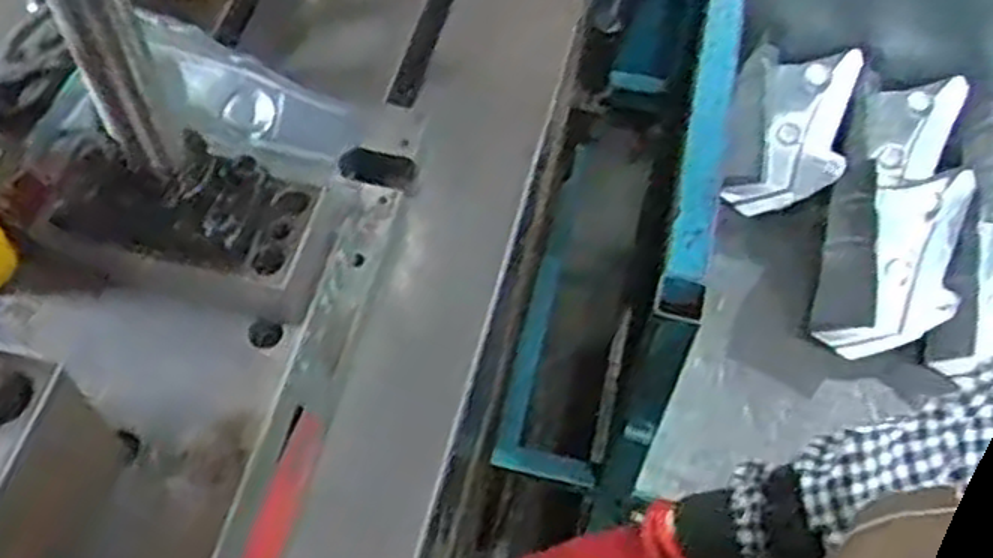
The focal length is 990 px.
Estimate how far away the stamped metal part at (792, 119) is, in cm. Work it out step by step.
Edges: (773, 46), (744, 216)
True span ~ 23.2 cm
Apparent span = sqrt((773 - 744)**2 + (216 - 46)**2) = 172 px
Depth = focal length * true span / apparent span = 990 * 23.2 / 172 = 133.5 cm
